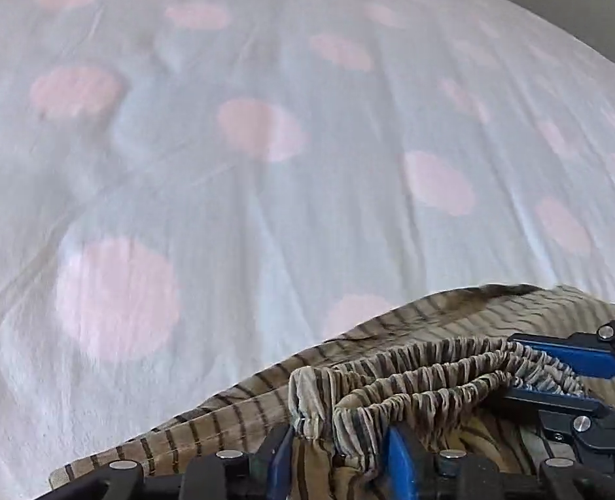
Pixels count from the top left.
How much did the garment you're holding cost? I can't tell its price from this photo.
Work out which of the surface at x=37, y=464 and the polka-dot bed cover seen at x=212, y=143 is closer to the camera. surface at x=37, y=464
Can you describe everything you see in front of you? I see a pale sheet with large pink dots spread across most of the view. At the bottom, black and blue gripper fingers are holding the gathered, elastic-looking edge of a brown and tan striped cloth item. A bit of plain grey background shows at the top right corner.
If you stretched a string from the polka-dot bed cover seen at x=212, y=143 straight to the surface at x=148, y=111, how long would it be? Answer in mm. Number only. 53
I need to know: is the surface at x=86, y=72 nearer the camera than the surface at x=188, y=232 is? no
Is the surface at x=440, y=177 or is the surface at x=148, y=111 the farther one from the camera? surface at x=440, y=177
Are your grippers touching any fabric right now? Yes, they are.
